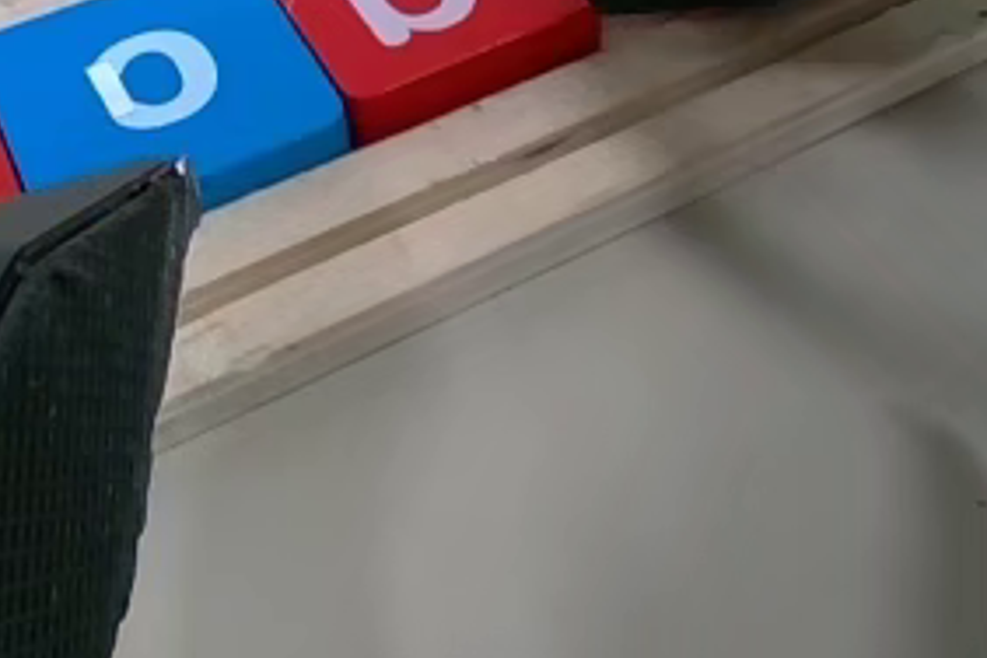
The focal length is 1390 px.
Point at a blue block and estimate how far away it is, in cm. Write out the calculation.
Location: (190, 68)
Edges: (13, 151), (307, 48)
Apparent size = √((307 − 13)² + (151 − 48)²) = 312 px
Physical size ≈ 3.0 cm
Distance = focal length × physical size / apparent size = 1390 × 3.0 / 312 = 13.4 cm
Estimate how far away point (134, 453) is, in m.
0.091
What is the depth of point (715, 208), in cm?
14.0
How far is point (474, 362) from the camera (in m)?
0.127
